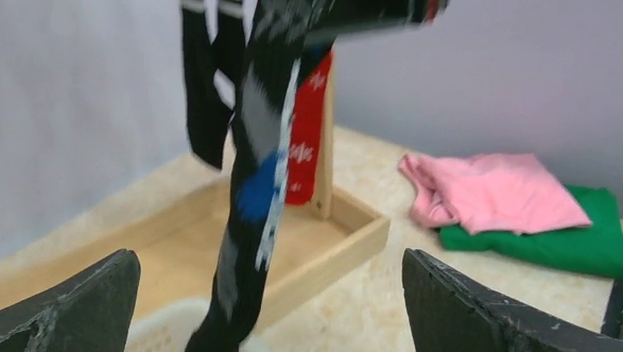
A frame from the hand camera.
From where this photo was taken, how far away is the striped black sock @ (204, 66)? The camera is 58 centimeters from the striped black sock @ (204, 66).
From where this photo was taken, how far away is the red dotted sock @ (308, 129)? The camera is 47 centimeters from the red dotted sock @ (308, 129).
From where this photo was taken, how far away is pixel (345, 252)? The camera is 59 centimeters from pixel (345, 252).
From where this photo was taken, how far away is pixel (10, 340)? The camera is 7 centimeters from pixel (10, 340).
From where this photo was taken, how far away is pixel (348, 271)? The camera is 62 centimeters from pixel (348, 271).
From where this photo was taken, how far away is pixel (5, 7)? The camera is 56 centimeters from pixel (5, 7).
